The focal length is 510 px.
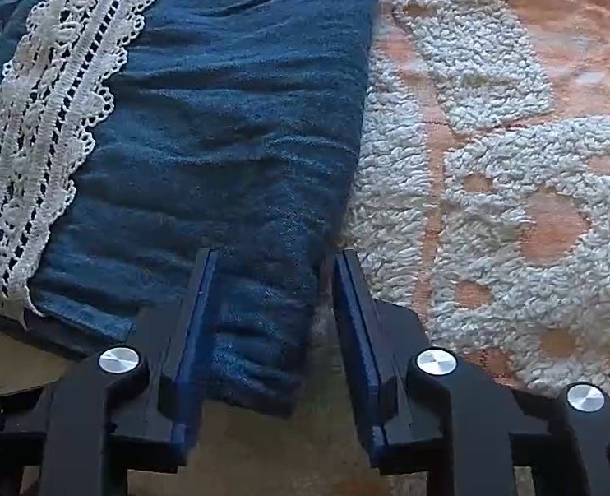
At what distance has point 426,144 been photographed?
14.6 cm

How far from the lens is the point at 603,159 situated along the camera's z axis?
128 mm

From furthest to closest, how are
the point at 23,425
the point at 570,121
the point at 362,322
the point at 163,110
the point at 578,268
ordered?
the point at 163,110 → the point at 570,121 → the point at 578,268 → the point at 362,322 → the point at 23,425

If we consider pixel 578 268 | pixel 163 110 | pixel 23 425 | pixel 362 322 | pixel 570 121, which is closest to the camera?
pixel 23 425

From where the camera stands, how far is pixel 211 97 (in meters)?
0.15

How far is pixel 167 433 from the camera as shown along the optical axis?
7.1 centimetres

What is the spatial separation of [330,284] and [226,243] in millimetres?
29

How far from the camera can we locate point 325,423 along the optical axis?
0.13 metres

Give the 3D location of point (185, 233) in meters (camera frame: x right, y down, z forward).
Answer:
(-0.033, -0.004, 0.138)

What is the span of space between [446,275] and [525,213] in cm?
2.8

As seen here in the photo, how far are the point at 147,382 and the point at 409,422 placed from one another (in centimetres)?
4.3

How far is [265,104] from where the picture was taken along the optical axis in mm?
145

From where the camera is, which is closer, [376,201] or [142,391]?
[142,391]

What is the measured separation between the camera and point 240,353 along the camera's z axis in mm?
118

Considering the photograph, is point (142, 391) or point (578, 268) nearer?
point (142, 391)

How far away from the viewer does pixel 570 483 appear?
61 mm

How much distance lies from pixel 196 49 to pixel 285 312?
10.7cm

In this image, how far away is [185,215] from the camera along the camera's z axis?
13.9 cm

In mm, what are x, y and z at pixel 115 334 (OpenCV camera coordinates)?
(-51, 25, 132)

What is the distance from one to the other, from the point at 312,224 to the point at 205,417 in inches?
2.59

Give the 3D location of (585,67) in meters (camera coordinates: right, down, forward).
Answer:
(0.099, -0.057, 0.148)

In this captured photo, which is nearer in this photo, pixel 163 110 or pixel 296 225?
pixel 296 225

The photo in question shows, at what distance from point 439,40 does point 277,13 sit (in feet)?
0.20
